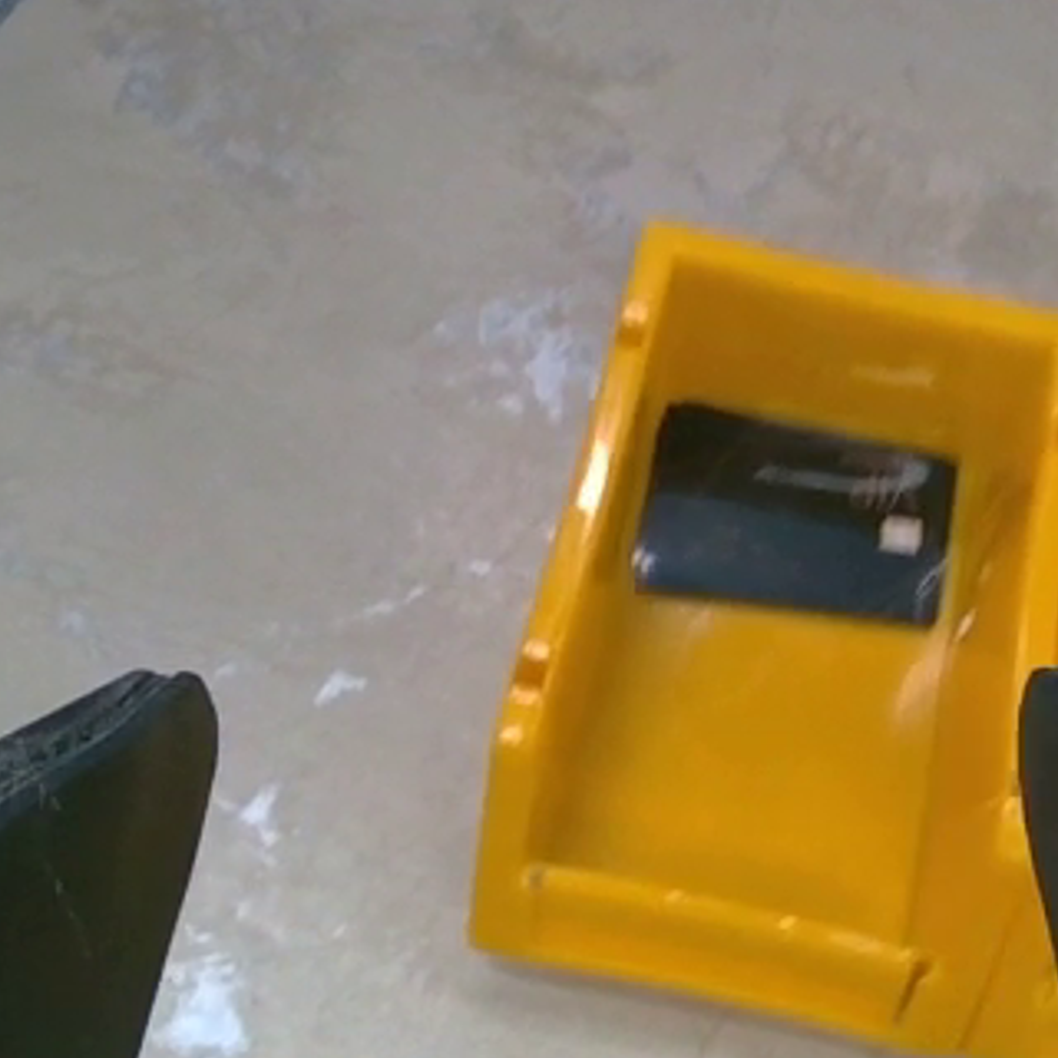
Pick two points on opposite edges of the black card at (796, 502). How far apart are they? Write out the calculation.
Actual size: about 5.5 cm
Opposite edges: (783, 607), (807, 427)
Size in pixels = sqrt((807 - 783)^2 + (607 - 427)^2) = 182 px
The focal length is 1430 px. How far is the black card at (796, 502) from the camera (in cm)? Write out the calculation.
Distance = focal length * actual size / size in pixels = 1430 * 5.5 / 182 = 43.2 cm
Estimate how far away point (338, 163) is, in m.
0.46
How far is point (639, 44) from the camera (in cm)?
48.8
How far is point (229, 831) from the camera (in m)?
0.37
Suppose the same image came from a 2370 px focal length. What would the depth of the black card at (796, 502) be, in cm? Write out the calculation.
Distance = focal length * actual size / size in pixels = 2370 * 5.5 / 182 = 71.6 cm
